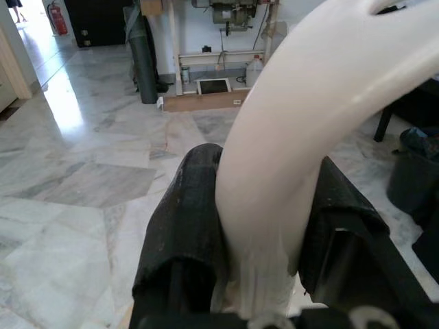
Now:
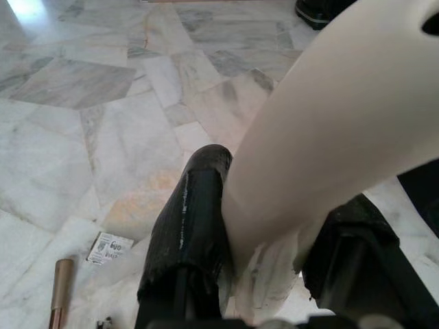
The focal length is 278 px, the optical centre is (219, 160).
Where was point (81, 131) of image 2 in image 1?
[104, 229]
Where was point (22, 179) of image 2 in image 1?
[43, 281]
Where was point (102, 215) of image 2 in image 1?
[116, 319]
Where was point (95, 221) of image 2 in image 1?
[108, 326]
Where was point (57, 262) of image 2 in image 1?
out of view
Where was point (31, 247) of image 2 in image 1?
out of view
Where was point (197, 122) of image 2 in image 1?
hidden
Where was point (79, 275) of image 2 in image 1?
out of view
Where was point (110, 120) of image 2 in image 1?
[131, 218]
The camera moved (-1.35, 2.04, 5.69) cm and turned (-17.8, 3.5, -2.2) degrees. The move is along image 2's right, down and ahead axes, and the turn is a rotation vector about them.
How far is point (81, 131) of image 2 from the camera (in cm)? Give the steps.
In image 1: (104, 229)
Lens distortion: small
Corrected for the turn = (104, 229) rotated by (17.8, -3.5, 2.2) degrees = (86, 137)
Shift in y = 137 - 131 = 6 px, too small to triangulate
Depth by eye: about 99.6 cm
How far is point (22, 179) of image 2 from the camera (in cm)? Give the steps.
In image 1: (43, 281)
Lens distortion: small
Corrected for the turn = (43, 281) rotated by (17.8, -3.5, 2.2) degrees = (30, 184)
Shift in x = 30 - 22 = 8 px, too small to triangulate
Depth by eye: about 87.3 cm
